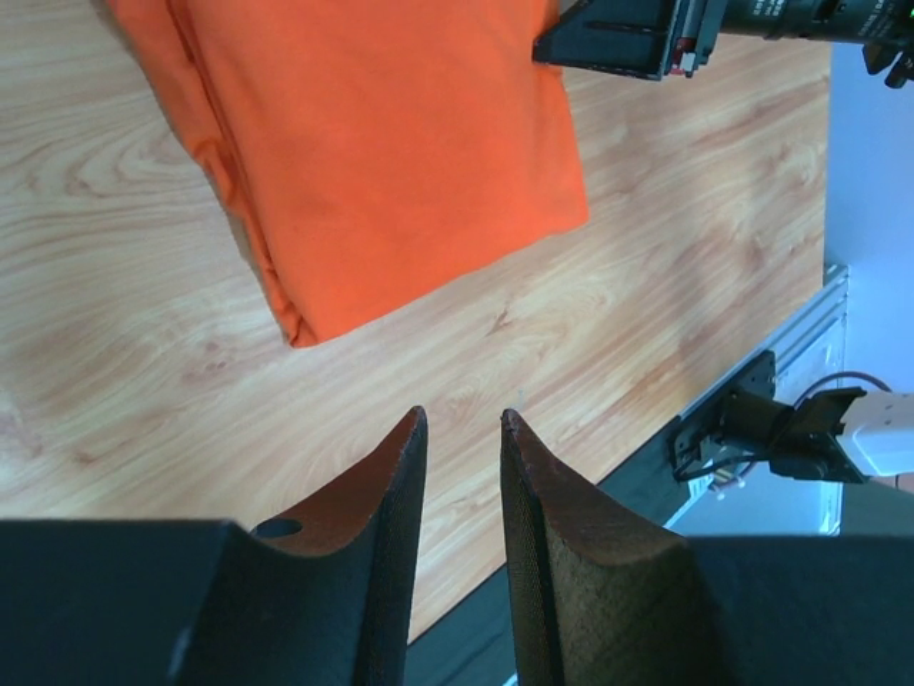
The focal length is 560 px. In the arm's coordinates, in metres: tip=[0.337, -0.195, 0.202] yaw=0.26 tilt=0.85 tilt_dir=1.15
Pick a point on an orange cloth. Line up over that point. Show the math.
Orange cloth: pixel (389, 146)
Going straight down, the gripper lands at: (258, 316)
Offset right in the image ≈ 0.065 m
Offset up in the image ≈ 0.088 m
Image right, in the arm's axes = (cos(yaw), sin(yaw)) = (cos(0.26), sin(0.26)) = (0.966, 0.257)
Image up, in the arm's axes = (-sin(yaw), cos(yaw)) = (-0.257, 0.966)
Move = offset right * image right + offset up * image up = 0.065 * (0.966, 0.257) + 0.088 * (-0.257, 0.966) = (0.040, 0.102) m
New position = tip + move = (0.337, -0.195) + (0.040, 0.102) = (0.377, -0.093) m
Distance to move = sqrt(0.040^2 + 0.102^2) = 0.110 m
Already lined up (within 0.02 m)? 0.110 >= 0.02, so no
